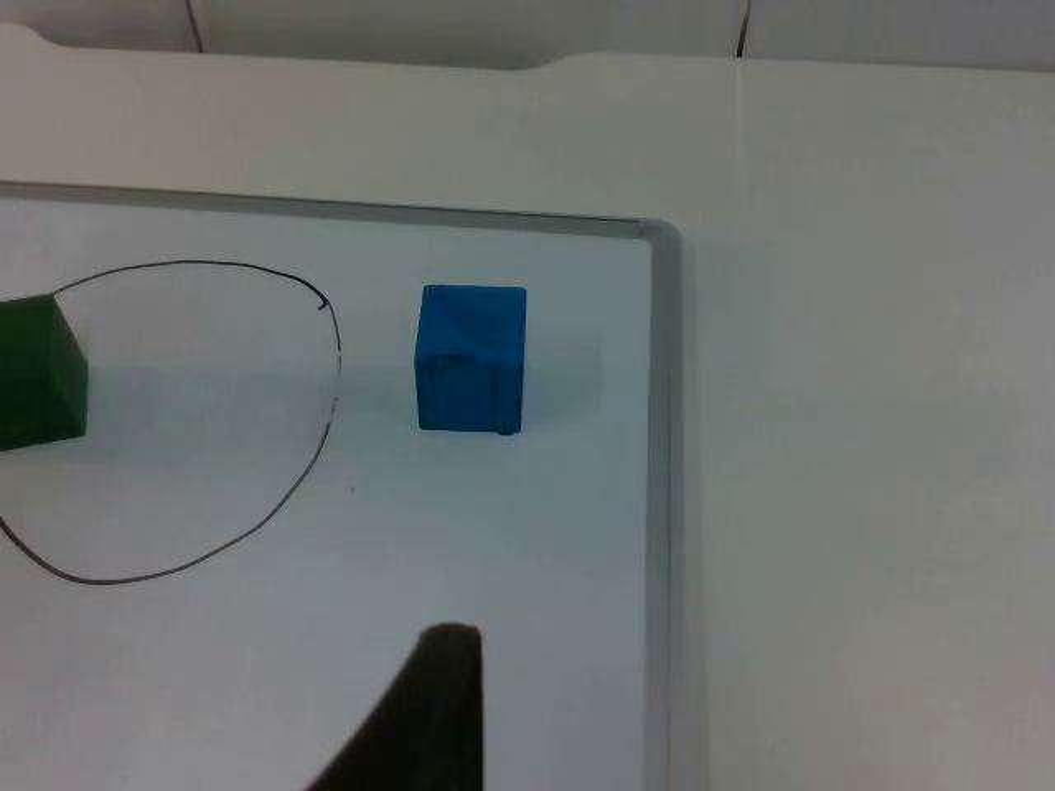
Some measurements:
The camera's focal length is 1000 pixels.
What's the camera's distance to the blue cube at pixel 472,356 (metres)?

0.448 metres.

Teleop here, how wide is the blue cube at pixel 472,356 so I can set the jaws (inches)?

1.9 inches.

